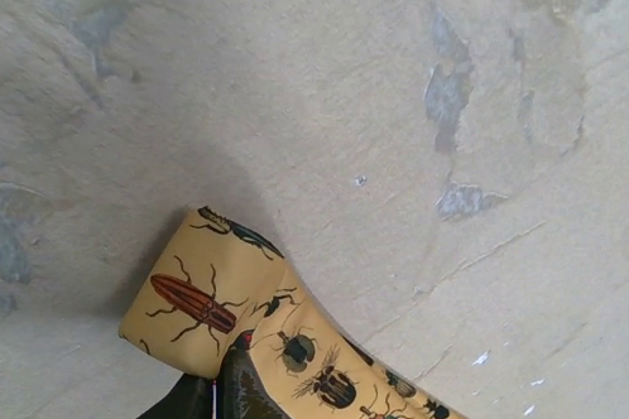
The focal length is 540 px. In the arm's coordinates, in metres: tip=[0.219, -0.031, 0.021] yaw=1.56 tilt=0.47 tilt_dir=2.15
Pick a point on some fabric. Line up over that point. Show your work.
Fabric: pixel (221, 302)
Spot straight below the gripper: (209, 332)
Gap right in the image ≈ -0.002 m
Gap up in the image ≈ 0.024 m
Image right, in the arm's axes = (cos(yaw), sin(yaw)) = (cos(1.56), sin(1.56)) = (0.011, 1.000)
Image up, in the arm's axes = (-sin(yaw), cos(yaw)) = (-1.000, 0.011)
Move = gap right × image right + gap up × image up = -0.002 × (0.011, 1.000) + 0.024 × (-1.000, 0.011) = (-0.024, -0.002) m
Goal = tip + move = (0.219, -0.031) + (-0.024, -0.002) = (0.195, -0.033) m
Length of the move = √((-0.024)² + (-0.002)²) = 0.024 m
Lined up already (within 0.02 m)? 0.024 ≥ 0.02, so no
